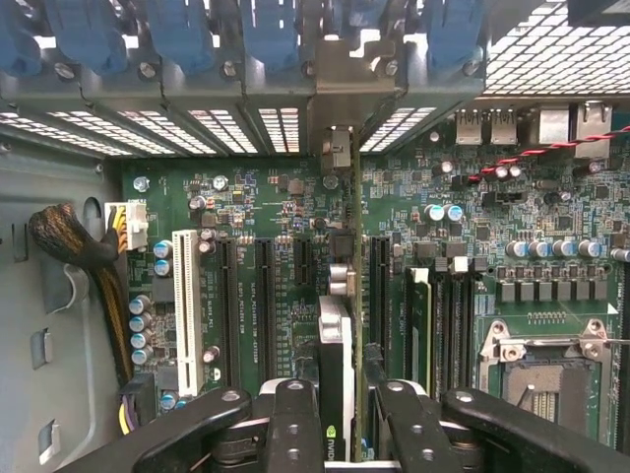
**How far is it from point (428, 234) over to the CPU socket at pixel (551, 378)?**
approx 0.109 m

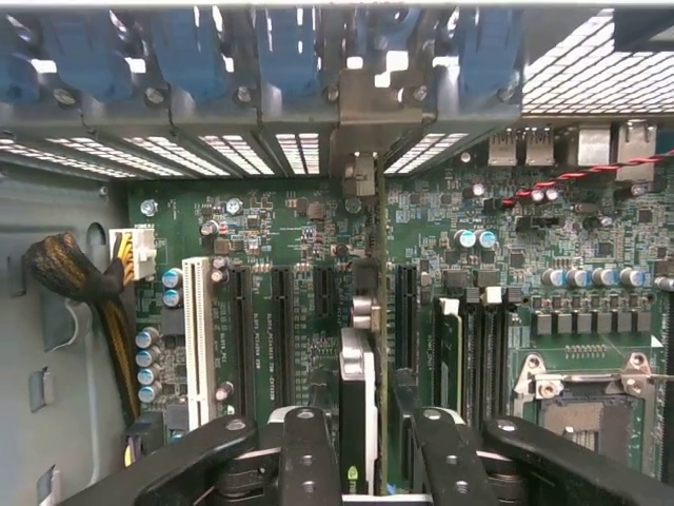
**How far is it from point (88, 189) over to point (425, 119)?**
approx 0.154 m

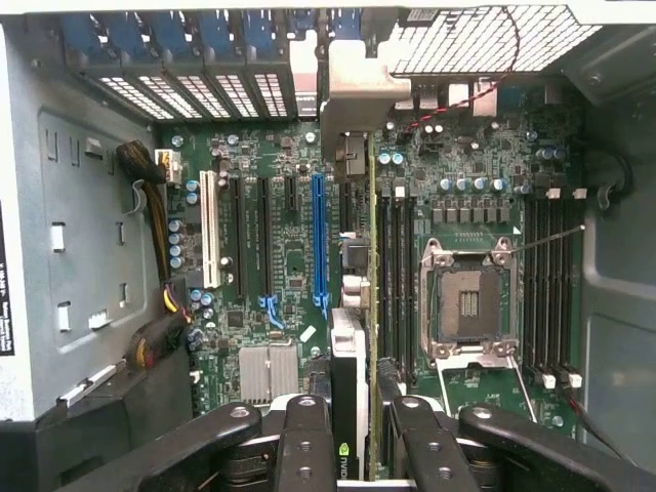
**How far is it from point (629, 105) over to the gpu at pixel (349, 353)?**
approx 0.264 m

